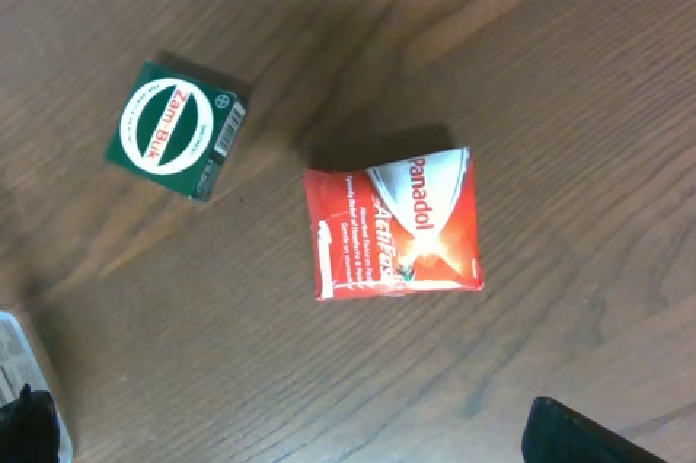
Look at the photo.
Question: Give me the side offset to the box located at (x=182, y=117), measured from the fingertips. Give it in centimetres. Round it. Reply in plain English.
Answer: Measured left/right from the fingertips, the box located at (x=182, y=117) sits 6 centimetres to the left.

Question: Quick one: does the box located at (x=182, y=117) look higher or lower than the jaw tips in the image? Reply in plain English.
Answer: The box located at (x=182, y=117) is higher in the image.

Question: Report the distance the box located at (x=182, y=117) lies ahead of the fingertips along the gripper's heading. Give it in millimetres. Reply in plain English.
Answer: The forward distance from the fingertips along the gripper's pointing direction to the box located at (x=182, y=117) is 202 millimetres.

